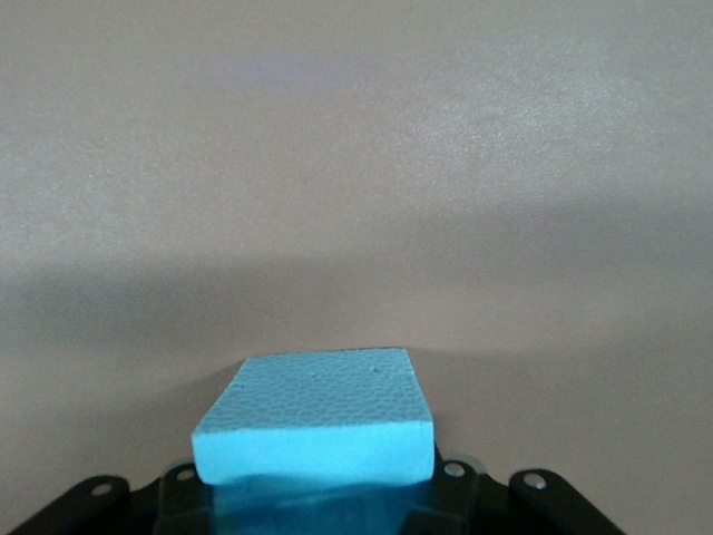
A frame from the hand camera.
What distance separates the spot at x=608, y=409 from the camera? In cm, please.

It's 16.9cm away.

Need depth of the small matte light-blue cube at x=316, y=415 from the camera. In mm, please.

Close to 107mm.

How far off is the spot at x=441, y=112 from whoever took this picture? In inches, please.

Roughly 6.0in from the viewpoint.

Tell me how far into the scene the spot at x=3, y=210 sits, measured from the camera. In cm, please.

14.9cm.

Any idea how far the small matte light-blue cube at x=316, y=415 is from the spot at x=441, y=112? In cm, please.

11.0cm or so.

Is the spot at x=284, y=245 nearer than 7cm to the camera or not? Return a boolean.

false

